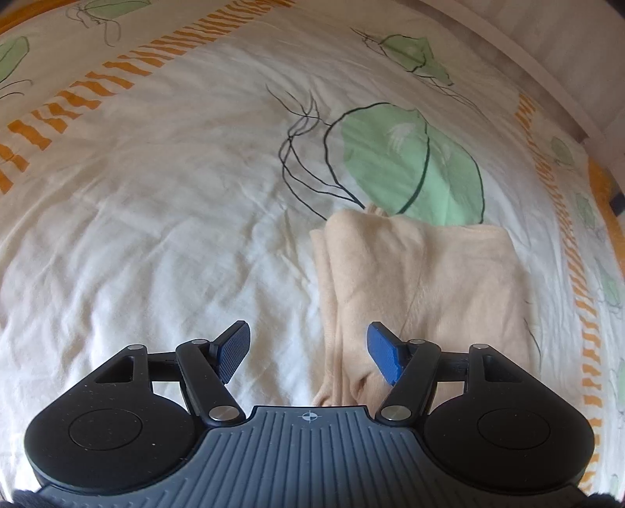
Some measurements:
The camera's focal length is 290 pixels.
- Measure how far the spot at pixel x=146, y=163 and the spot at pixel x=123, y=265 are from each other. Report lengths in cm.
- 10.6 centimetres
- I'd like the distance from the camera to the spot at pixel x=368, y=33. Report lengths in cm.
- 59.6 centimetres
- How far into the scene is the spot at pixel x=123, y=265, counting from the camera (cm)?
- 18.0 centimetres
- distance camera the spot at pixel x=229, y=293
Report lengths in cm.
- 19.8 centimetres
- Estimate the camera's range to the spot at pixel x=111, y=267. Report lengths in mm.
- 176 millimetres
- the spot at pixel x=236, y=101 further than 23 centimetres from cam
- yes
